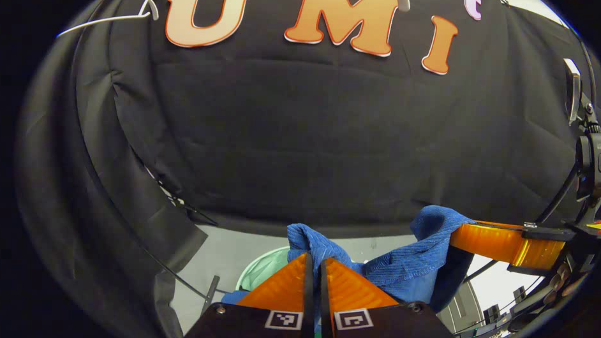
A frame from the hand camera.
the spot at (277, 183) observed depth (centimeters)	87.9
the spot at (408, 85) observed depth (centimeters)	57.4
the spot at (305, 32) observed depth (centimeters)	47.9
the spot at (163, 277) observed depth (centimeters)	66.7
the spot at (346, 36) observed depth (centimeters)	47.9
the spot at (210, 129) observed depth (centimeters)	70.6
